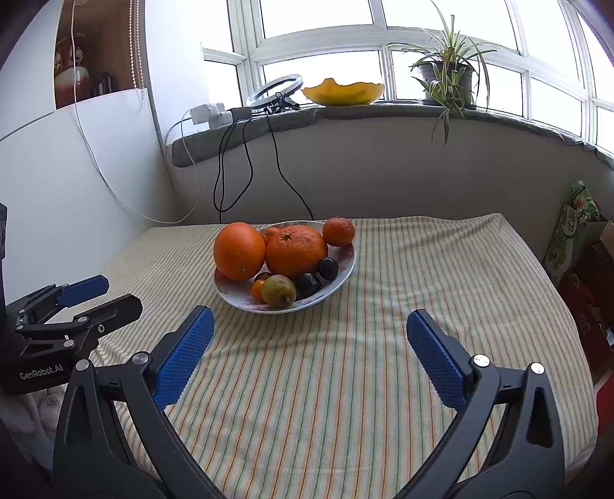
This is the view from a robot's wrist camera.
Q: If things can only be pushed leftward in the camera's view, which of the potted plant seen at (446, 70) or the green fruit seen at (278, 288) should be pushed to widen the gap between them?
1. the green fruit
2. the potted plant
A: 1
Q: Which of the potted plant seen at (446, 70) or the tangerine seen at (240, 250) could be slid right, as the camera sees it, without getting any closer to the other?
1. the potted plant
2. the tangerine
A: 1
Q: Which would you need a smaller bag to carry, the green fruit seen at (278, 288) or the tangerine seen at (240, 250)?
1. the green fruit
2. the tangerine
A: 1
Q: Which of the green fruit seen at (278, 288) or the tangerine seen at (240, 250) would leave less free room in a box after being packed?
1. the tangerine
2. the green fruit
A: 1
